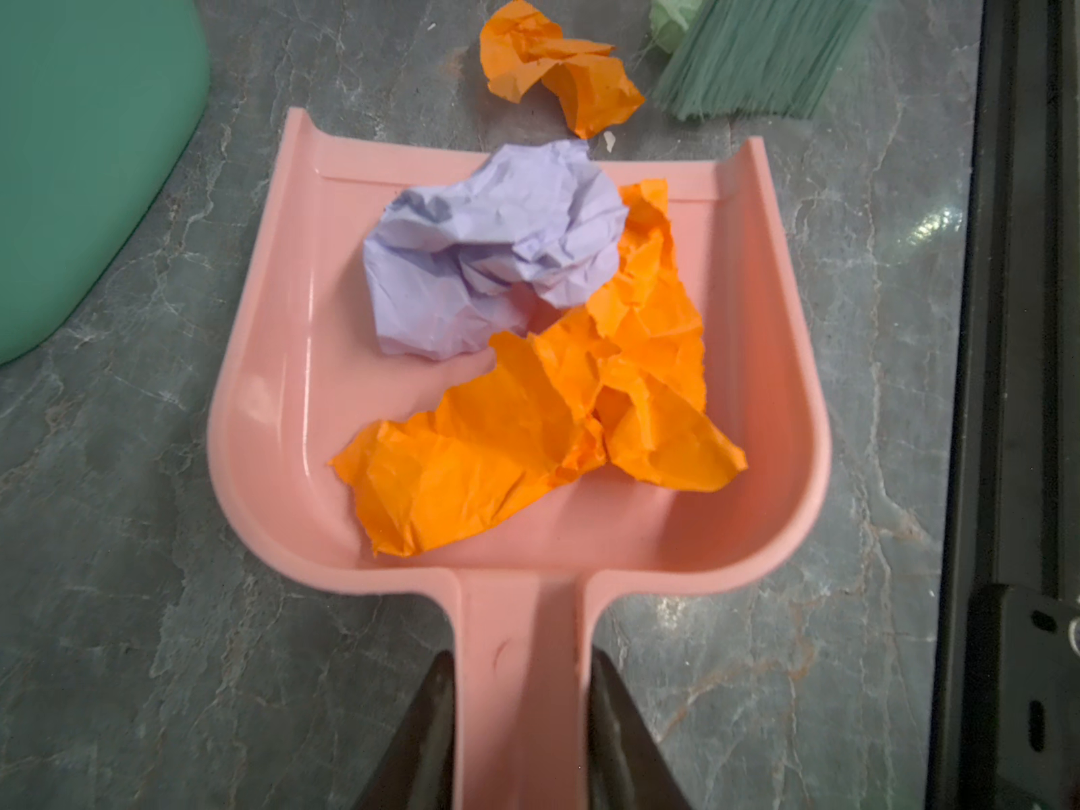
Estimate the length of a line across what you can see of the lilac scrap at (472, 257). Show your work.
True size ~ 7.4 cm
Endpoints: (372, 303), (618, 192)
Apparent size = sqrt((618 - 372)**2 + (303 - 192)**2) = 270 px
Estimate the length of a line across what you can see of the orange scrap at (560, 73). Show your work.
True size ~ 7.9 cm
Endpoints: (481, 33), (633, 111)
Apparent size = sqrt((633 - 481)**2 + (111 - 33)**2) = 171 px
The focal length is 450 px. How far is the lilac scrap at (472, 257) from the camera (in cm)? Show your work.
Depth = focal length * true size / apparent size = 450 * 7.4 / 270 = 12.3 cm
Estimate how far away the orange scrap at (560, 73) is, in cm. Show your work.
Depth = focal length * true size / apparent size = 450 * 7.9 / 171 = 20.8 cm
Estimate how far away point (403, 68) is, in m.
0.218
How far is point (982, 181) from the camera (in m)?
0.243
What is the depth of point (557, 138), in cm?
21.8
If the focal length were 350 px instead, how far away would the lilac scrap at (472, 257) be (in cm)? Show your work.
Depth = focal length * true size / apparent size = 350 * 7.4 / 270 = 9.6 cm
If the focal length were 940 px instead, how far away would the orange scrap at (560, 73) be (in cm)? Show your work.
Depth = focal length * true size / apparent size = 940 * 7.9 / 171 = 43.4 cm
